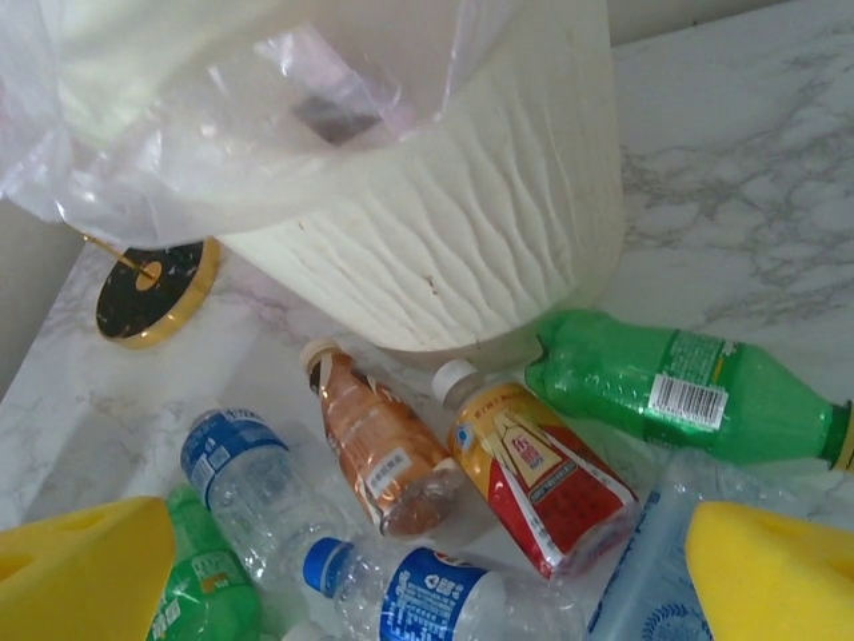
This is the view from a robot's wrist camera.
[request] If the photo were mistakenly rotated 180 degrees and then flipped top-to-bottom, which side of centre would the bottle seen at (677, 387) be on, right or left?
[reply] left
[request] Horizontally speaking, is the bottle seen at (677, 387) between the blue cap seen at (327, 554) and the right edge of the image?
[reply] yes
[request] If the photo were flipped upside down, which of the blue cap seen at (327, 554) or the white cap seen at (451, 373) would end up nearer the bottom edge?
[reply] the white cap
